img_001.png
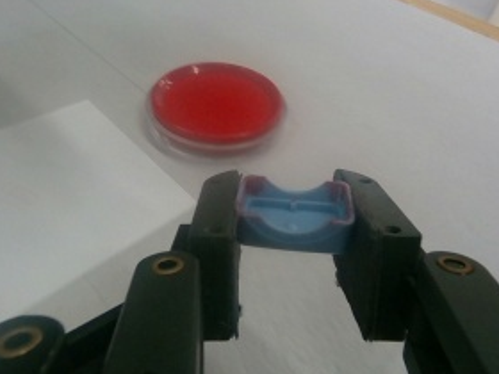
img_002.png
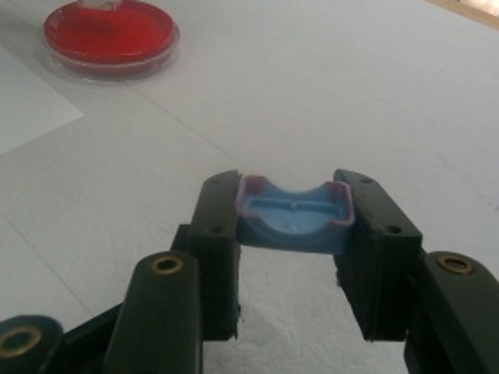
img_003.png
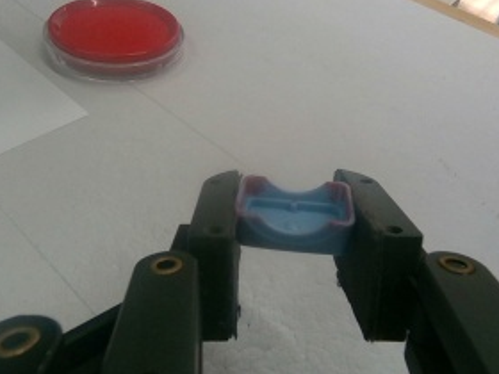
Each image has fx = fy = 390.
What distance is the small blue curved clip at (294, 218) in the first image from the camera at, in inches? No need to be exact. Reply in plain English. Maybe 3 inches.
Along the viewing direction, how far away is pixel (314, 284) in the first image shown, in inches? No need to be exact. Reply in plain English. Approximately 6 inches.
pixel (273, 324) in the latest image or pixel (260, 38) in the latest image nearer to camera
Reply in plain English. Should be pixel (273, 324) in the latest image.
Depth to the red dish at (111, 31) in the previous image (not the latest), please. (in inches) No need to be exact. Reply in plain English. It's about 9 inches away.
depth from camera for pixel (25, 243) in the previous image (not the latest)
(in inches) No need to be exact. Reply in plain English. About 6 inches from the camera.
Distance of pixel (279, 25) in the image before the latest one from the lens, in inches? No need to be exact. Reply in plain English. The camera is 11 inches from pixel (279, 25) in the image before the latest one.
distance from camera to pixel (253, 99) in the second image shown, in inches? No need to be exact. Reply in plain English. Looks like 9 inches.
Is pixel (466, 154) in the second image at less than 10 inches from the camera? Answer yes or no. Yes
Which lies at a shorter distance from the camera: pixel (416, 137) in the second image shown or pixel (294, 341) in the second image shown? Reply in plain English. I'd say pixel (294, 341) in the second image shown.
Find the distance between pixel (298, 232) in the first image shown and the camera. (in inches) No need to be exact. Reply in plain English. Looks like 3 inches.
